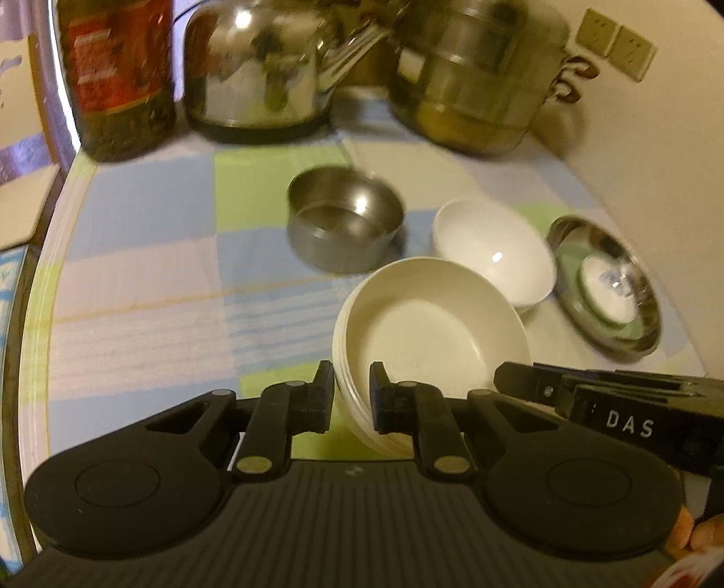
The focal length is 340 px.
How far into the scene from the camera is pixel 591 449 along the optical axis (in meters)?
0.05

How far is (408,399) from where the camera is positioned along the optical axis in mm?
102

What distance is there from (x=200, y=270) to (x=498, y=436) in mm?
287

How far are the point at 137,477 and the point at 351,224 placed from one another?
327 mm

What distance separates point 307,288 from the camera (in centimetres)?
30.0

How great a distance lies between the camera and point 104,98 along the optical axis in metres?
0.27

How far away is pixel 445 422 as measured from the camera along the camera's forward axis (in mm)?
78

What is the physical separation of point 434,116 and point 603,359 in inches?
15.72

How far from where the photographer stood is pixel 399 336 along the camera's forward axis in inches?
7.71

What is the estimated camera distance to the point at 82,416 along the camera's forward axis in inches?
7.40

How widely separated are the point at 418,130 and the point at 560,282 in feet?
1.03

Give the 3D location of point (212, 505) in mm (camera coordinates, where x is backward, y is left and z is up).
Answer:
(-47, 25, -39)

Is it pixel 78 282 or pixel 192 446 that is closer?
pixel 192 446

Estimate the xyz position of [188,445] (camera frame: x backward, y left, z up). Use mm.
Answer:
(-64, 38, -36)

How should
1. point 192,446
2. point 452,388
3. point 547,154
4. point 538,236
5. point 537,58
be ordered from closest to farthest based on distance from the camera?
point 192,446 → point 452,388 → point 538,236 → point 537,58 → point 547,154

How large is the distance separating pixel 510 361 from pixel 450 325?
0.05m

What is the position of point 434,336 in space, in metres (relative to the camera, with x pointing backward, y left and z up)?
(-0.203, -0.049, -0.031)

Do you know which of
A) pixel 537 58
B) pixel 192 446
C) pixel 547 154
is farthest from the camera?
pixel 547 154

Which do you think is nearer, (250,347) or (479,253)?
(250,347)

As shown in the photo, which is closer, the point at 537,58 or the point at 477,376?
the point at 477,376

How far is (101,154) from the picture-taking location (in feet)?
1.09

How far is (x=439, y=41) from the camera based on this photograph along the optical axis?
356 mm

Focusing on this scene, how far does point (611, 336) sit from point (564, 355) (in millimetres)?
88
